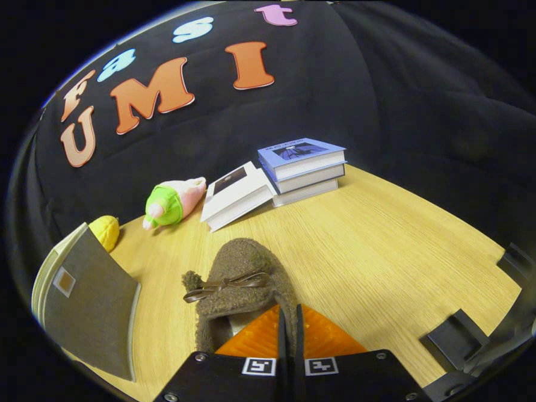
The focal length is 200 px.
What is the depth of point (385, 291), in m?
0.190
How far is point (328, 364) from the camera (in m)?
0.062
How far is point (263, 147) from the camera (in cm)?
73.0
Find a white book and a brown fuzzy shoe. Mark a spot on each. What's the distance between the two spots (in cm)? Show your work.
White book: at (327, 185), depth ≈ 42.3 cm
Brown fuzzy shoe: at (231, 307), depth ≈ 12.7 cm
Difference across the image ≈ 20.8 cm
Depth difference = 42.3 − 12.7 = 29.6 cm
Distance = √(difference across the image² + depth difference²) = √(20.8² + 29.6²) = 36.2 cm
